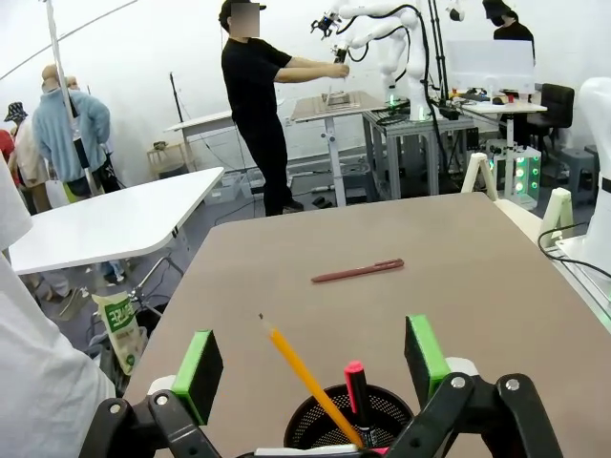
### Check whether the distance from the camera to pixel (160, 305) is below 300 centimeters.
yes

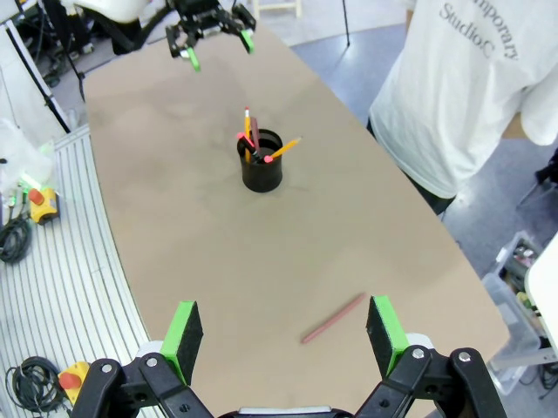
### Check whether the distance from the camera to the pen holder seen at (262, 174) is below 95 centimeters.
yes

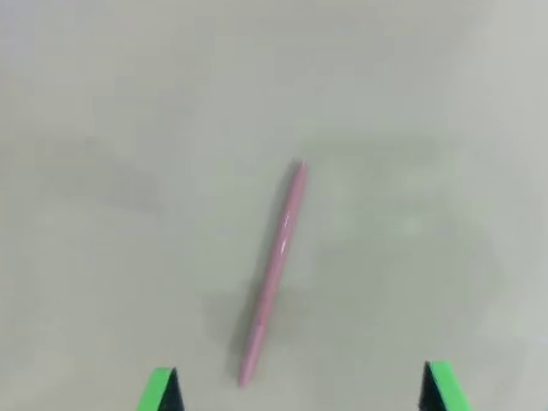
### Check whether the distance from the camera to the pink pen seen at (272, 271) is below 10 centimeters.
no

